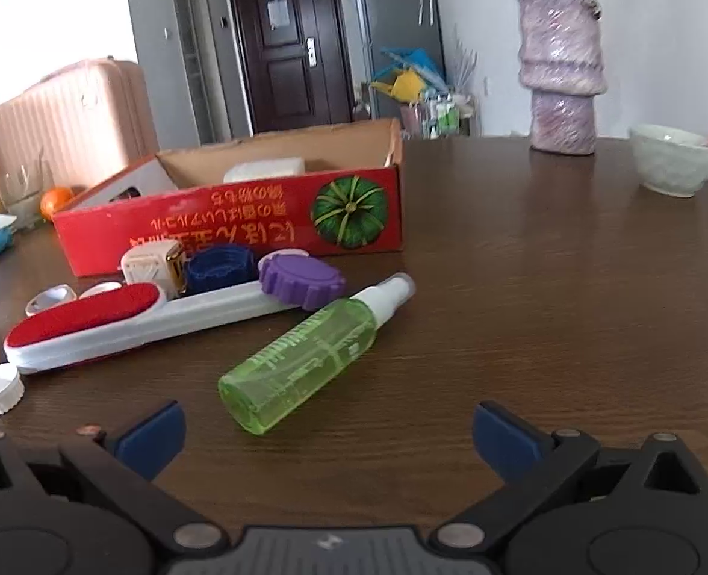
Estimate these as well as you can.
Estimate depth: point (253, 104). Use feet. A rough figure will do. Answer: 15 ft
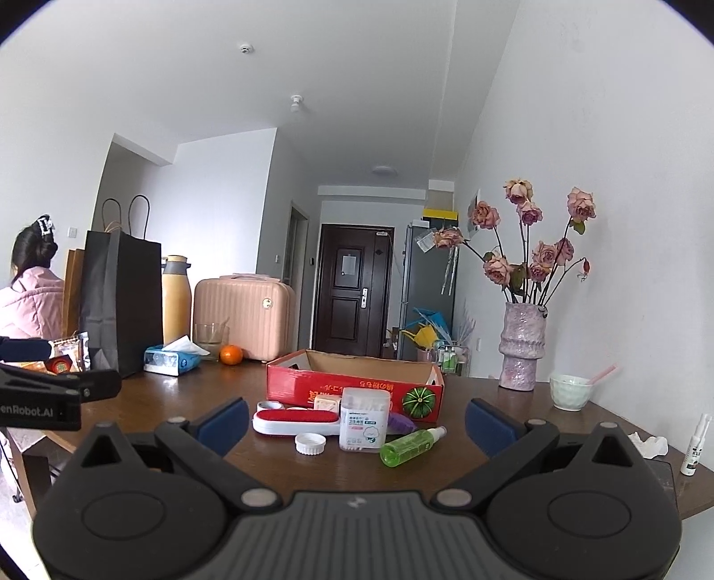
Estimate depth: point (220, 263). Use feet. A rough figure will do. Answer: 10 ft
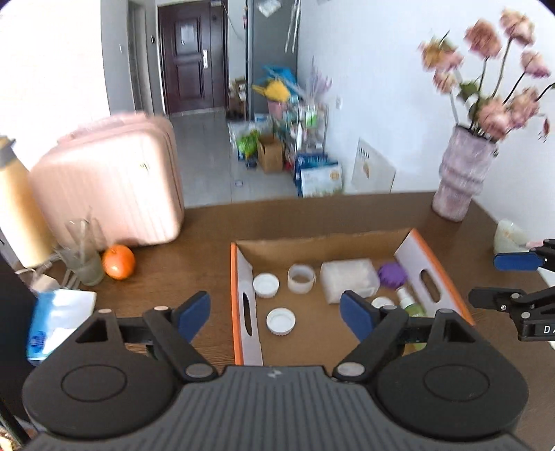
Estimate depth: point (146, 78). Use feet. A rough figure will do. Answer: 10 ft
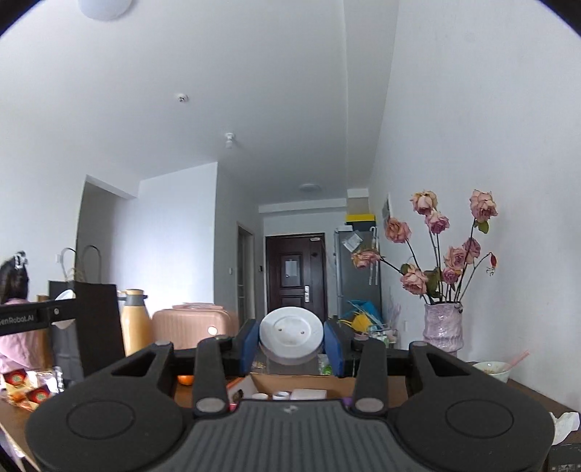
Estimate depth: point (433, 318). Use feet. A rough figure will do. Answer: 2 ft
